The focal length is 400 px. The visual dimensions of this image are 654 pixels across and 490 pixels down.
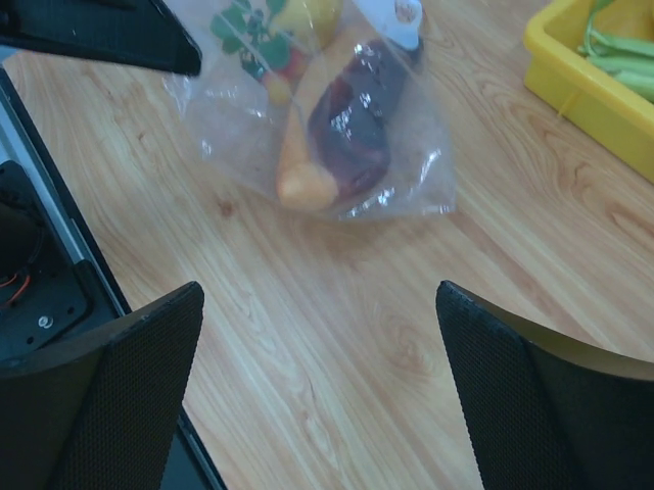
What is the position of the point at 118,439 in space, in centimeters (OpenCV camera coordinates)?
(-4.7, 4.5, 9.0)

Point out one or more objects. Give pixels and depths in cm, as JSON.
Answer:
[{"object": "bag", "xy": [409, 174], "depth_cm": 33.0}]

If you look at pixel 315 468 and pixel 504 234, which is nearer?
pixel 315 468

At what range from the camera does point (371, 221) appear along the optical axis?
330 millimetres

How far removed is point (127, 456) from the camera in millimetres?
94

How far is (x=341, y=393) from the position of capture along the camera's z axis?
28.9 centimetres

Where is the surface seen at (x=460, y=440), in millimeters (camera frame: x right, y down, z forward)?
(94, 135, 268)

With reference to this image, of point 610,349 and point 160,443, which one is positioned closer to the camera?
point 160,443

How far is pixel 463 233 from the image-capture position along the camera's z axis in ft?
1.04

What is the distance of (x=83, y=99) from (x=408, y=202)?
367 mm

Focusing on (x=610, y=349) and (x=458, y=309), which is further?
(x=610, y=349)

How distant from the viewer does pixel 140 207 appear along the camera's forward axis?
368mm

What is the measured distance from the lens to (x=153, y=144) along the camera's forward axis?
0.39 metres

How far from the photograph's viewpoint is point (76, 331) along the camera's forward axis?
331 mm

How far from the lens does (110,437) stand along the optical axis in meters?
0.09

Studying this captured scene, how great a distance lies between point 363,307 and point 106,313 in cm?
21.6

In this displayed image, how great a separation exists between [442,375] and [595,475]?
22.5 centimetres

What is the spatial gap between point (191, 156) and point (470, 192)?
10.13 inches
